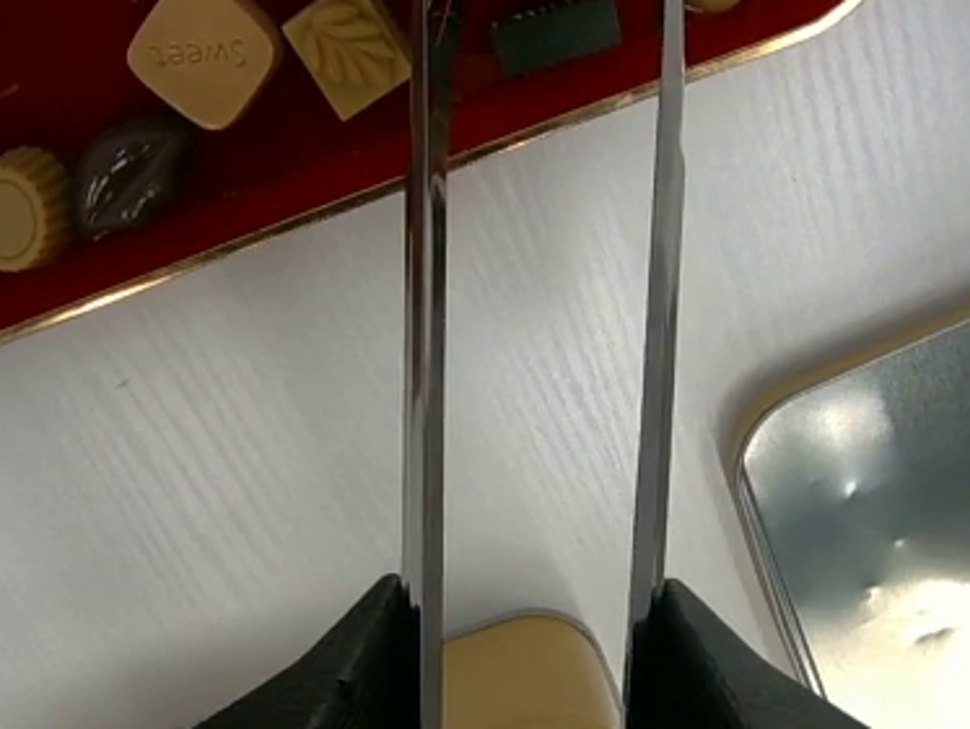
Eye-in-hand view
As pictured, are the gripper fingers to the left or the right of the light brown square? Right.
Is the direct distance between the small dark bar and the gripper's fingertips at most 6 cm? No.
